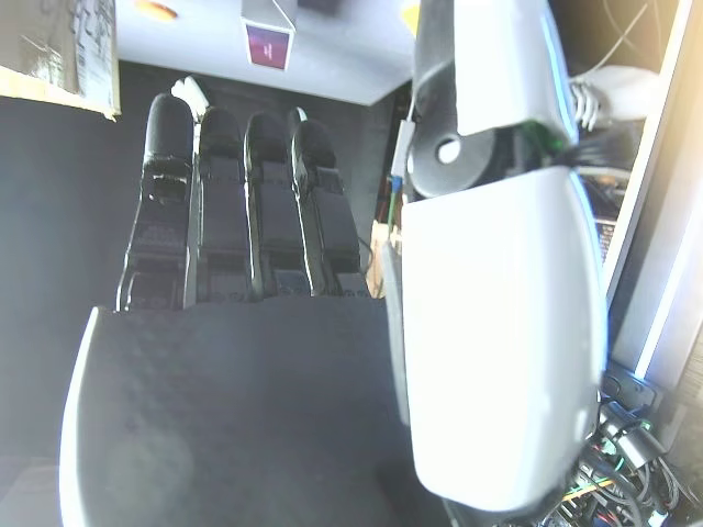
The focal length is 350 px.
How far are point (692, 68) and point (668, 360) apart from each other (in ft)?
0.920

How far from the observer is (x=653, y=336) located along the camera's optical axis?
0.337 metres

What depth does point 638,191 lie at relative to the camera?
0.358 meters

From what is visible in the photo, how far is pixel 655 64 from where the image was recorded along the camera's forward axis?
0.696m

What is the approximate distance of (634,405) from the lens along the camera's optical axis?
32.1 centimetres

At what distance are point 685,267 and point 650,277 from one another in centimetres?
3.5

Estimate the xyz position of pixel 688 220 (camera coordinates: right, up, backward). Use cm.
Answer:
(31.7, 6.0, -31.5)

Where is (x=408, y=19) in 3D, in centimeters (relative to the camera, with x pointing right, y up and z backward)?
(5.1, 24.9, -32.0)

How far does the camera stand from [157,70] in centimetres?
59.5

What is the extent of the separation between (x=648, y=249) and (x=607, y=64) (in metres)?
0.701

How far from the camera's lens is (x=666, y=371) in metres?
0.318

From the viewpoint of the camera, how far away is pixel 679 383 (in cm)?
30.6

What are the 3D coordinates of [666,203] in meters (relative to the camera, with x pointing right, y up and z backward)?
(0.313, 0.079, -0.335)

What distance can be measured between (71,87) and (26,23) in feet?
0.166

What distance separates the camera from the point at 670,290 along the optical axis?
0.324 metres

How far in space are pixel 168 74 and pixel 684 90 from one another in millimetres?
734

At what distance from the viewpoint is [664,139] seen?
0.336 metres
